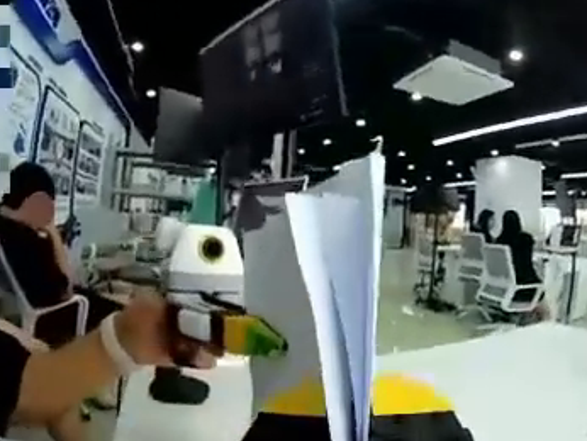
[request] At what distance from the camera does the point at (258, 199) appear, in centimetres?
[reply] 98.8 centimetres
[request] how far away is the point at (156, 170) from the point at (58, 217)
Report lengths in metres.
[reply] 2.745 metres
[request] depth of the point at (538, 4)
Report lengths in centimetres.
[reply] 194.0 centimetres
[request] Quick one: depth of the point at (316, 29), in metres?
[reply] 0.703 metres
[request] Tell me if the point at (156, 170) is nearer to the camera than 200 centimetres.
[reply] No
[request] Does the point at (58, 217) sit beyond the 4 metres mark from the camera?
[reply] No
